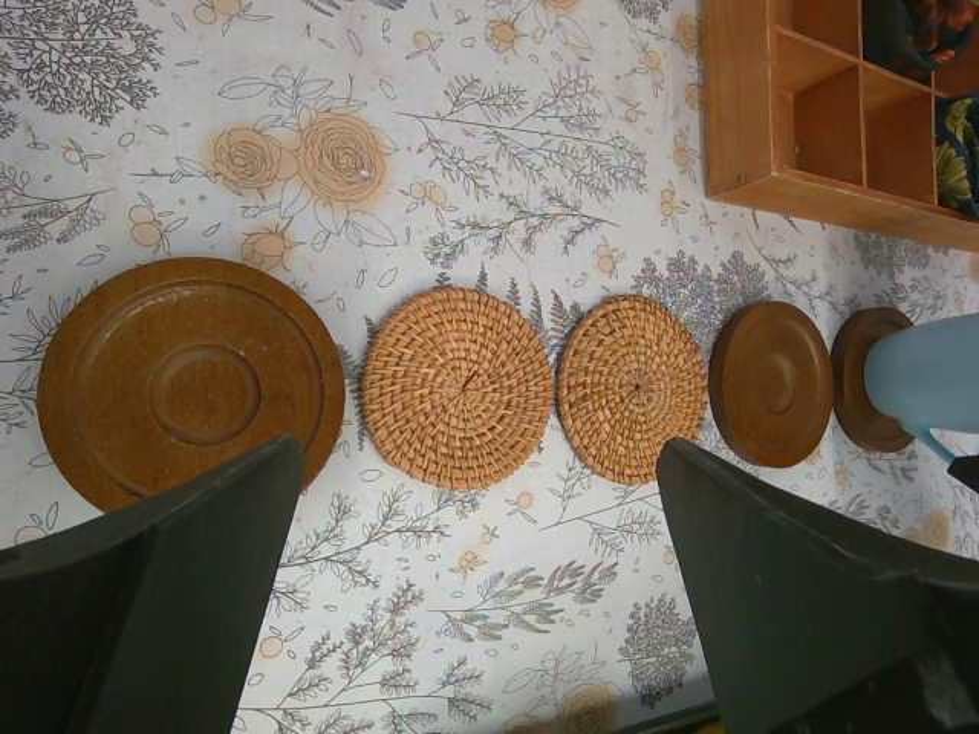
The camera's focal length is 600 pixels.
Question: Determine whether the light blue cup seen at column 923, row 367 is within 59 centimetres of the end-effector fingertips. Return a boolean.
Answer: true

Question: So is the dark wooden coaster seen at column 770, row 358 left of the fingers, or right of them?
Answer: right

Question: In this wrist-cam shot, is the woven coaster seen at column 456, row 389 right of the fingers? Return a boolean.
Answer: false

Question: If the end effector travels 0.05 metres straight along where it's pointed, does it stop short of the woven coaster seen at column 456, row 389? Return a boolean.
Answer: true

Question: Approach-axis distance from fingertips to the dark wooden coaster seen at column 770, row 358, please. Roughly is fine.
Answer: 17 centimetres

